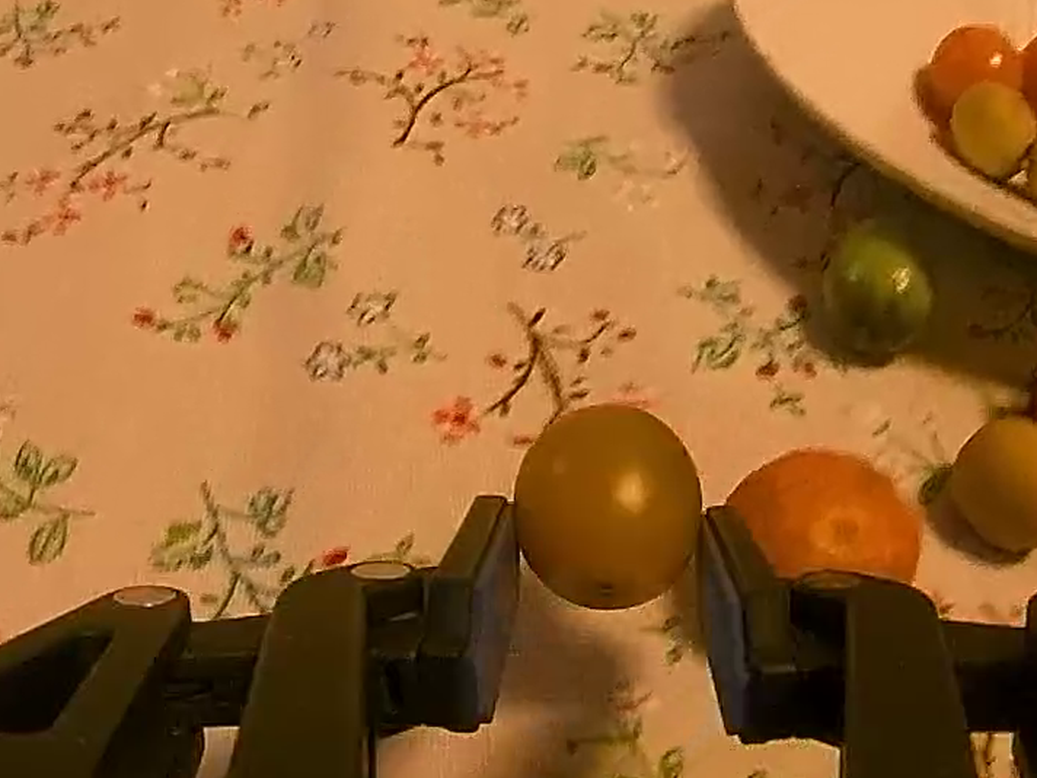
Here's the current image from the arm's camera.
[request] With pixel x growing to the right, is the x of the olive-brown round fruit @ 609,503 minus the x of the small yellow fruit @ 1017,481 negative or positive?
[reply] negative
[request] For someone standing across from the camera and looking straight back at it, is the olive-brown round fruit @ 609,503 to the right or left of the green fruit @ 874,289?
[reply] right
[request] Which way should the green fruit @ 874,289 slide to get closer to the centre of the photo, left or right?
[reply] left
